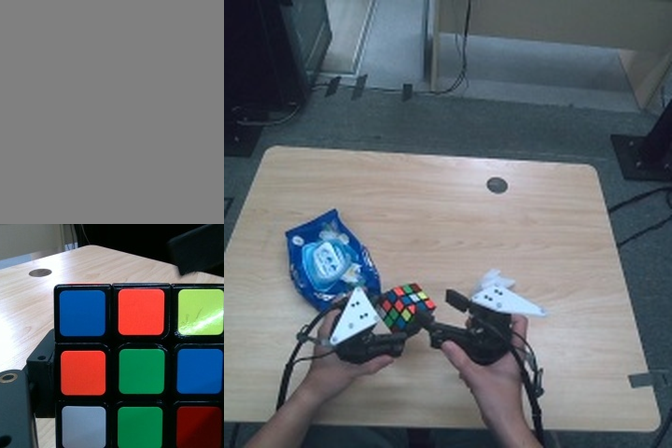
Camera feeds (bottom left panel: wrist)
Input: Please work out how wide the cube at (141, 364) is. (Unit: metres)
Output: ~0.015 metres
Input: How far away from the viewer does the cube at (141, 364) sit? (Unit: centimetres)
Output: ~6.8 centimetres
